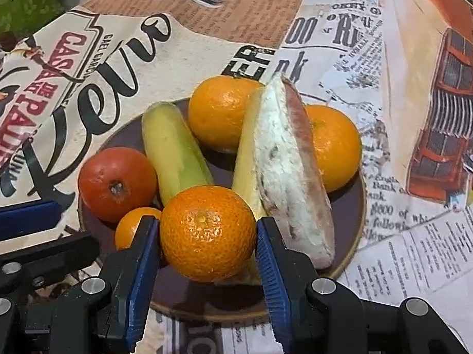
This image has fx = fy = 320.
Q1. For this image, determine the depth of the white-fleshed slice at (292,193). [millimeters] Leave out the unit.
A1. 131

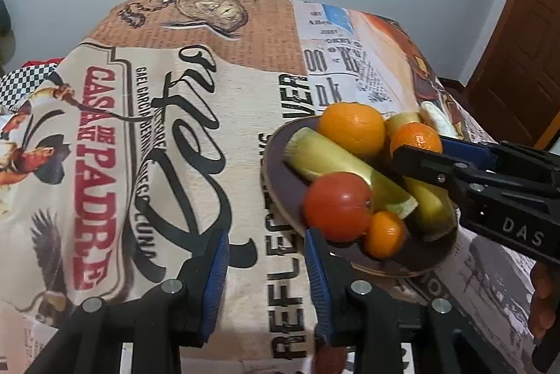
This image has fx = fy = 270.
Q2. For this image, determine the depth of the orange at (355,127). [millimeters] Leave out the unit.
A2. 224

